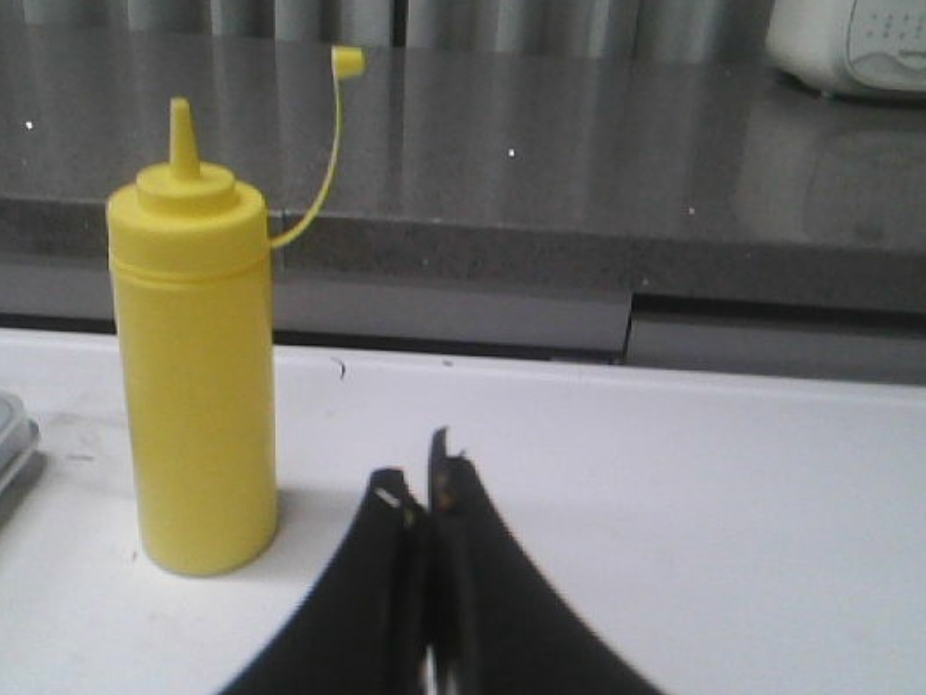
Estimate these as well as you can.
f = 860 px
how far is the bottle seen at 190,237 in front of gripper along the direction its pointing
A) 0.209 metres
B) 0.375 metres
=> A
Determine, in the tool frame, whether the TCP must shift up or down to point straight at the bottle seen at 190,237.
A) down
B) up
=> A
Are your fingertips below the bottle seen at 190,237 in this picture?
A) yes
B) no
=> A
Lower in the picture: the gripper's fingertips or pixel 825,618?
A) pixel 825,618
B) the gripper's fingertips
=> A
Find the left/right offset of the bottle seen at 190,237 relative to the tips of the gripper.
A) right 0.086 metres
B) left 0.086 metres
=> B
